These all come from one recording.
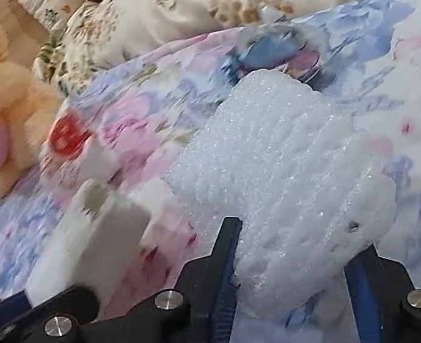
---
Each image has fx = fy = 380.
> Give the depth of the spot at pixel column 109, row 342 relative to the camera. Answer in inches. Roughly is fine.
3
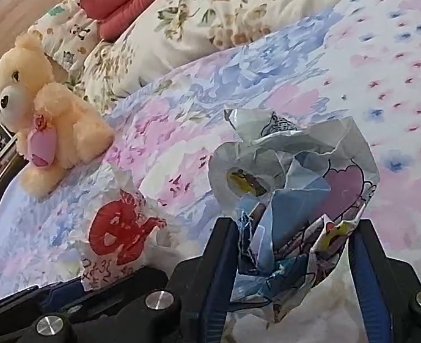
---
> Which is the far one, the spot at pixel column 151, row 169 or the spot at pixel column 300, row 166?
spot at pixel column 151, row 169
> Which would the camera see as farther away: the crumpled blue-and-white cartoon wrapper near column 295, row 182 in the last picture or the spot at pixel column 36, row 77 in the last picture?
spot at pixel column 36, row 77 in the last picture
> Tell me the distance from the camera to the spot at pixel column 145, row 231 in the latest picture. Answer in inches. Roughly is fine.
7
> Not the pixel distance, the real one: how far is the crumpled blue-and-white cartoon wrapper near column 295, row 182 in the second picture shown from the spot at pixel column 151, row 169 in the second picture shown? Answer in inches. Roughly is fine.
11
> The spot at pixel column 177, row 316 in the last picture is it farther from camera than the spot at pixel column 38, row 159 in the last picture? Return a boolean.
false
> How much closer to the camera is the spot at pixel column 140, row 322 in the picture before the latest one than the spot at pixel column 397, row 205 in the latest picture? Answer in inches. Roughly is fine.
4
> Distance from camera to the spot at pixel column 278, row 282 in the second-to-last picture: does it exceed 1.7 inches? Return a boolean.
true
